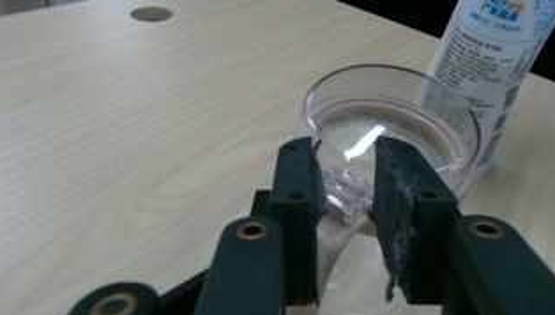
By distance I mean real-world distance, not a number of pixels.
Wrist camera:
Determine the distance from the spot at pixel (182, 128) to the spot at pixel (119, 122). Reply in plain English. 49 mm or so.
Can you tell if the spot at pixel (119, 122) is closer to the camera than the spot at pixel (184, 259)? No
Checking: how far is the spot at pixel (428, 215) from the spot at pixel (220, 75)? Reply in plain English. Somewhere around 333 mm.
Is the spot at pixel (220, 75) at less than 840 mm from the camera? Yes
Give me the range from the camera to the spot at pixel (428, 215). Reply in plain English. I'd say 73 mm.
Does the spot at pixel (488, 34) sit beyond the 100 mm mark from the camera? Yes
